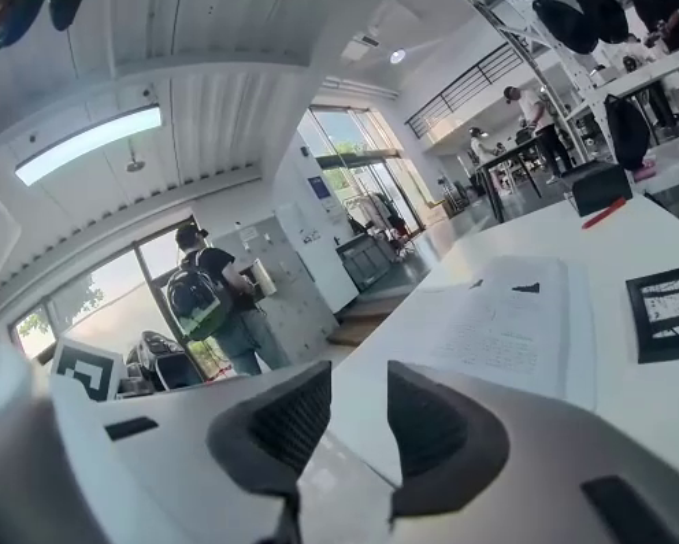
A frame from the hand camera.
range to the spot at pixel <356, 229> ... 3.6 metres
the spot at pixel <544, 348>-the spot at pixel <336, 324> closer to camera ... the spot at pixel <544, 348>
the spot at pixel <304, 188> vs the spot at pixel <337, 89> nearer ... the spot at pixel <304, 188>
